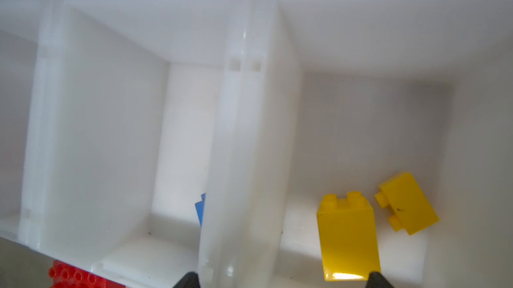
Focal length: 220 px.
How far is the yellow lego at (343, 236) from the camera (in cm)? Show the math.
Real size ~ 3.2 cm
Opposite edges: (319, 240), (376, 233)
Size in pixels = sqrt((376 - 319)**2 + (240 - 233)**2) = 57 px
Distance from the camera = focal length * real size / size in pixels = 220 * 3.2 / 57 = 12.4 cm
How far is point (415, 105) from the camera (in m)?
0.149
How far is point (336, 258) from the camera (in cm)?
13.0
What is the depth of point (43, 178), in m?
0.129
